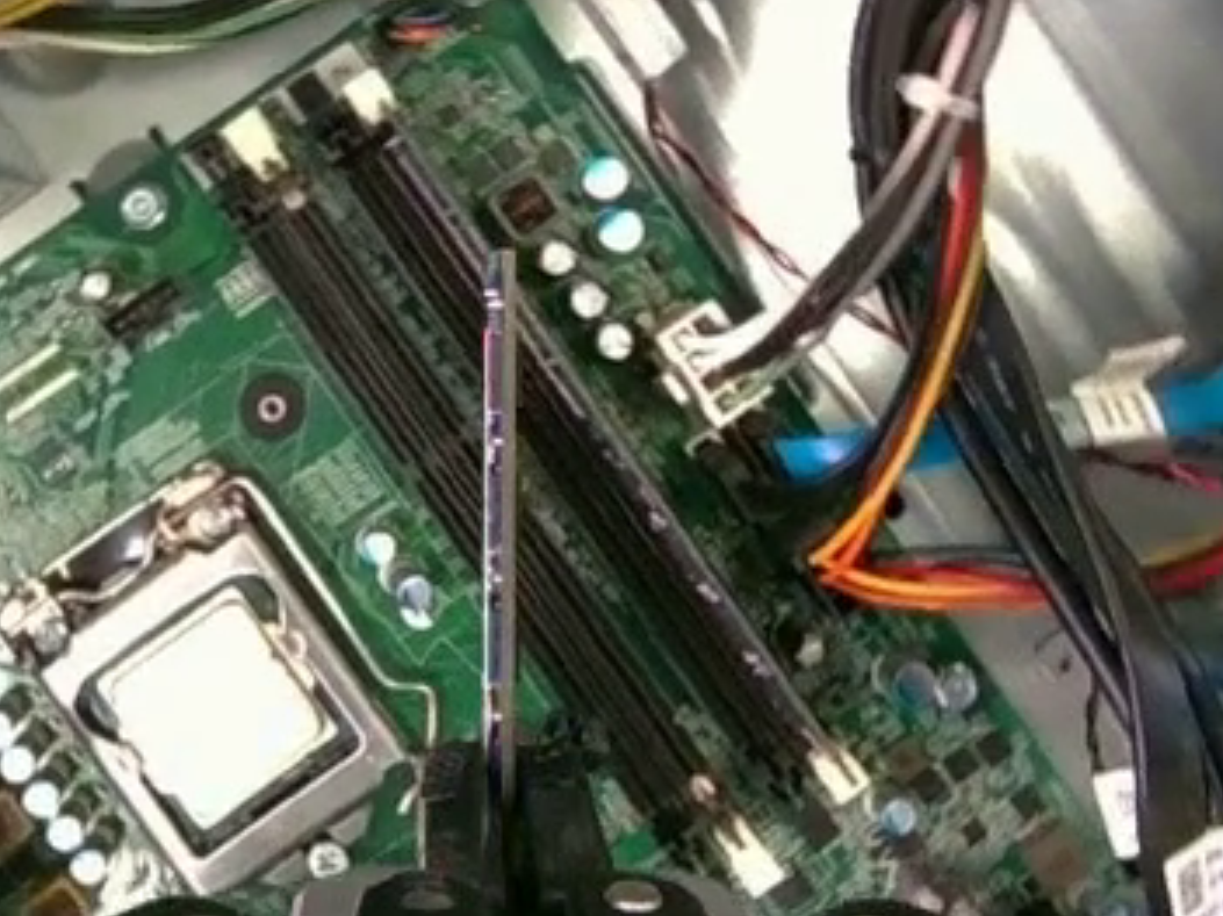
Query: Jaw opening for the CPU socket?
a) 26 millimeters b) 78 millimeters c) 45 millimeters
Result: c
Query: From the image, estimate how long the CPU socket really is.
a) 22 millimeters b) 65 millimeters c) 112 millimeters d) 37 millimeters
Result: b
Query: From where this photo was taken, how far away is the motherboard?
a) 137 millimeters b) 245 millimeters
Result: b
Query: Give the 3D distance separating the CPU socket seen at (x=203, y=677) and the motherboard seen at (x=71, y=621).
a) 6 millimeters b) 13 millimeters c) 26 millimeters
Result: c
